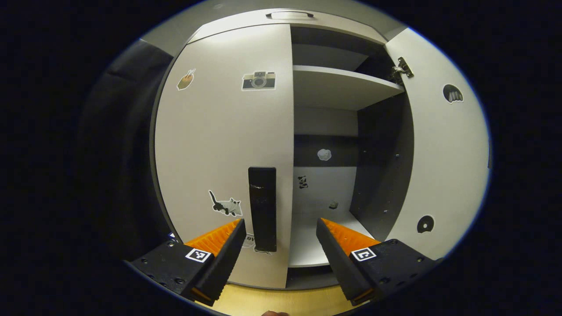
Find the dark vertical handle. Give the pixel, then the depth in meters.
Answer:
[263,208], 0.145 meters

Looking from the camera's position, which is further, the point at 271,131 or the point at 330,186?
the point at 330,186

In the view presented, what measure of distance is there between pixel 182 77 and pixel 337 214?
645 millimetres

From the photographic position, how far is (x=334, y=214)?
47.6 cm

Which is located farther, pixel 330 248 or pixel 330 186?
pixel 330 186

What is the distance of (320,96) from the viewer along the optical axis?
328 mm

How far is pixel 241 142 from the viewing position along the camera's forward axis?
0.560ft

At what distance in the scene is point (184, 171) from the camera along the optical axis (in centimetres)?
18.2

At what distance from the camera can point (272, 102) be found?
161 mm

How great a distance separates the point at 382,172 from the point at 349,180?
0.17 m

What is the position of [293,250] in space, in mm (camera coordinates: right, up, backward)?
(35, -265, -292)

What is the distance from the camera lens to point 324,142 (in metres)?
0.46

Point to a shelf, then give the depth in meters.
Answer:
(342, 85), 0.239 meters

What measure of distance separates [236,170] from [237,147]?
0.03 meters

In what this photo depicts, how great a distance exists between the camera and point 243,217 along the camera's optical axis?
0.19 m

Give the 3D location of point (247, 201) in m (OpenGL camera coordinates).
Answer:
(-0.045, -0.064, -0.181)

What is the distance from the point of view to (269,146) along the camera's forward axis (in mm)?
169

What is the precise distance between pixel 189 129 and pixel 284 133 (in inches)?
5.58

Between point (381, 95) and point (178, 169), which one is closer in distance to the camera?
point (178, 169)
